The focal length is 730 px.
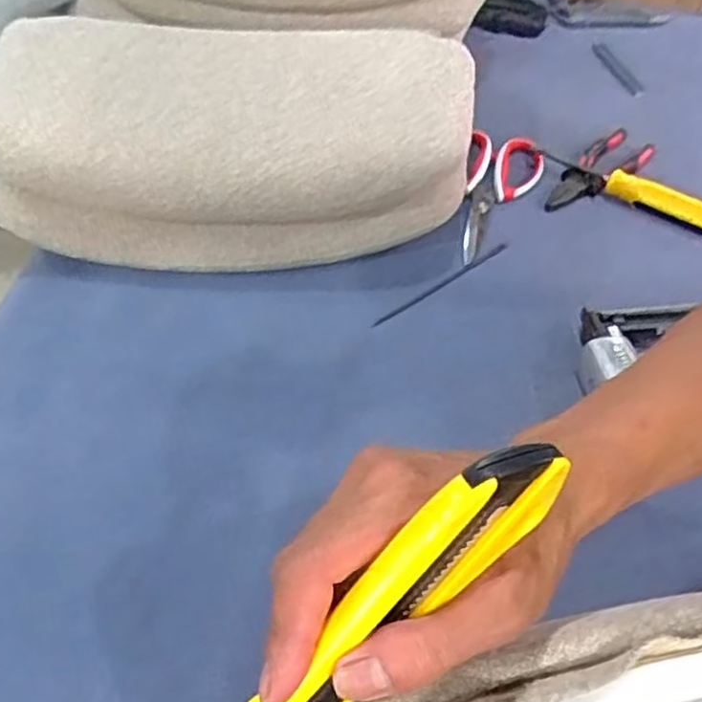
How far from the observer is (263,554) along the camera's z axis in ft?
1.706

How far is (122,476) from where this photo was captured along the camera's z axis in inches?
21.77

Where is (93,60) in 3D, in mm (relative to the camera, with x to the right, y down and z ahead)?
(-234, -256, 699)

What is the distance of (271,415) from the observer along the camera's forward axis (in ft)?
1.923

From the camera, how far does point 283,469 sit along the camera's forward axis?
55.9cm

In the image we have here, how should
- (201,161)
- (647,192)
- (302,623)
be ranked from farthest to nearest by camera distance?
(647,192), (201,161), (302,623)

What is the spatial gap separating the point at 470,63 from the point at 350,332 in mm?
270

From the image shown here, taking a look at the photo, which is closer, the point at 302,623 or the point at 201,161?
the point at 302,623

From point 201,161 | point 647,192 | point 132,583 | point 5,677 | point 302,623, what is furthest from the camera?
point 647,192

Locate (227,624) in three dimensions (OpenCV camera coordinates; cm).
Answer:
(-8.6, 19.2, 49.1)

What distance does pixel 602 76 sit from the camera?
0.905 meters

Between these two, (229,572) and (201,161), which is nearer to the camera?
(229,572)

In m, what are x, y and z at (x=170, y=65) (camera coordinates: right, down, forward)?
(-0.164, -0.252, 0.699)

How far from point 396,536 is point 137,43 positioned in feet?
2.071

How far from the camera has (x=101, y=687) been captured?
18.01 inches

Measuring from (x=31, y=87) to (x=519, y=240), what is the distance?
0.466m

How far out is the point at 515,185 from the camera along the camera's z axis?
77.2 centimetres

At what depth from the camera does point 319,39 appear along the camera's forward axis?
2.366 feet

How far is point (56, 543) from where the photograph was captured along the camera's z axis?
517 millimetres

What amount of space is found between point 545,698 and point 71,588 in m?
0.358

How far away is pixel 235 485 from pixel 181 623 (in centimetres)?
10.9

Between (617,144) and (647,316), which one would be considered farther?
(617,144)

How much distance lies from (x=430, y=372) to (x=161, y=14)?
532 mm
